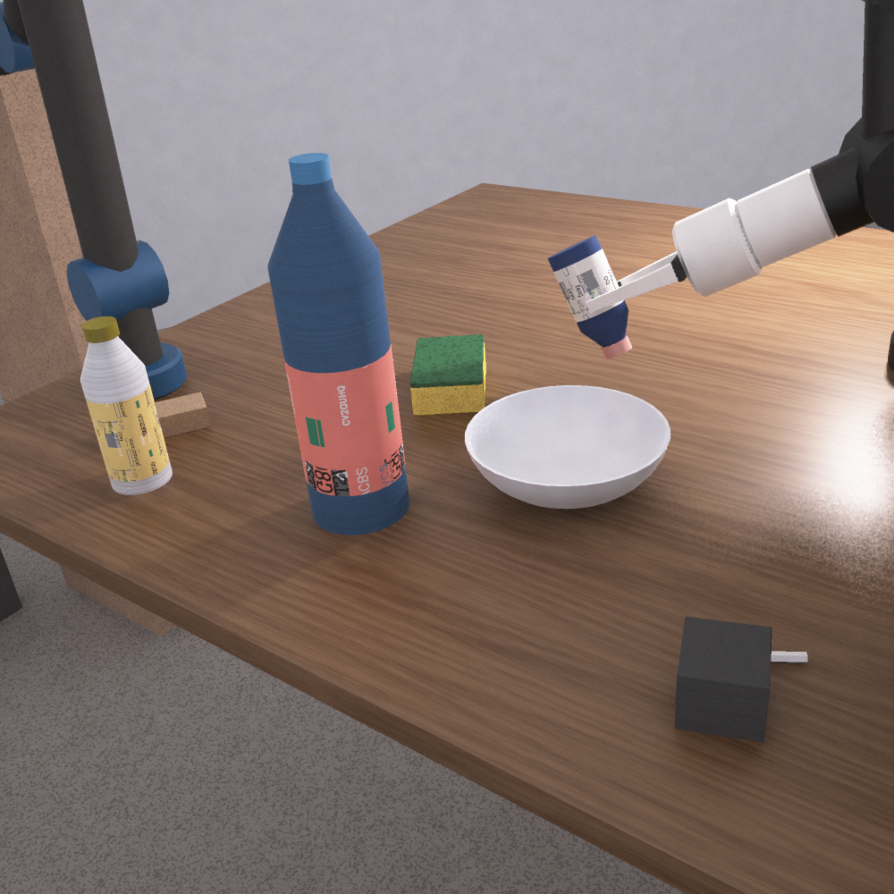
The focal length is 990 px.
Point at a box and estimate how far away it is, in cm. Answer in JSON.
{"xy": [182, 415], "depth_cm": 103.0}
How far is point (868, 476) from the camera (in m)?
0.87
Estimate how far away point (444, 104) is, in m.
3.73
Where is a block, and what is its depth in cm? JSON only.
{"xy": [723, 678], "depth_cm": 60.3}
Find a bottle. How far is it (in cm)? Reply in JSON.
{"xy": [122, 411], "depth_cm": 89.8}
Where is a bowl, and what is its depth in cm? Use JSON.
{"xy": [568, 444], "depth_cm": 93.9}
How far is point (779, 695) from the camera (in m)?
0.65
